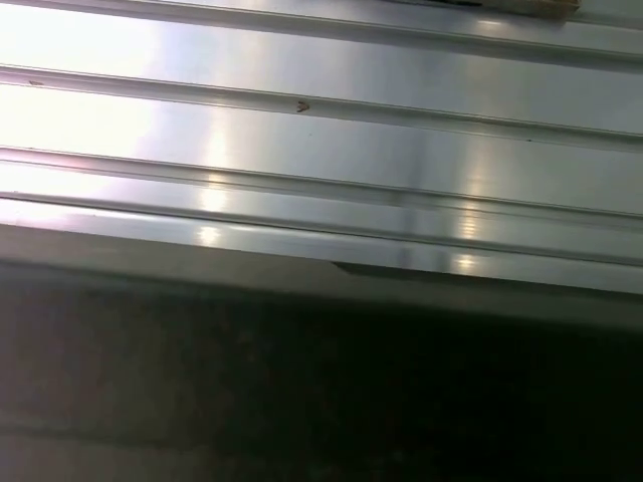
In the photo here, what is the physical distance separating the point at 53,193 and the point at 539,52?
25.5 centimetres

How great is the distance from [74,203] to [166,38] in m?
0.095

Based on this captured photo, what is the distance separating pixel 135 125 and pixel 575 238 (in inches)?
9.10

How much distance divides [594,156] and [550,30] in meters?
0.067

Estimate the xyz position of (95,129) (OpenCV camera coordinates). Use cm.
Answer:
(-11.0, -5.8, 19.6)

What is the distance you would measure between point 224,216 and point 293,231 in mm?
36

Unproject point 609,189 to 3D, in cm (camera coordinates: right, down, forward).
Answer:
(14.6, -2.8, 19.9)

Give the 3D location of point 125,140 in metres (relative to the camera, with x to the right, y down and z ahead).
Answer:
(-0.096, -0.052, 0.196)

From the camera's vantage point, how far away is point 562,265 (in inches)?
8.15

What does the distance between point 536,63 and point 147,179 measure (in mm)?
203

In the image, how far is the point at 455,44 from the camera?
0.648 feet

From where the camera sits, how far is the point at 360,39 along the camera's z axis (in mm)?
197

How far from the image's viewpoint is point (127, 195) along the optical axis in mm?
201

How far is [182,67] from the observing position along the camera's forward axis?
0.196 metres

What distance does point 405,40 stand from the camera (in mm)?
197

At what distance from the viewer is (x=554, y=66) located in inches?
7.77

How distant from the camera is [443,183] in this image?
199 mm

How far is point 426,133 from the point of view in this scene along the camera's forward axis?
19.9cm
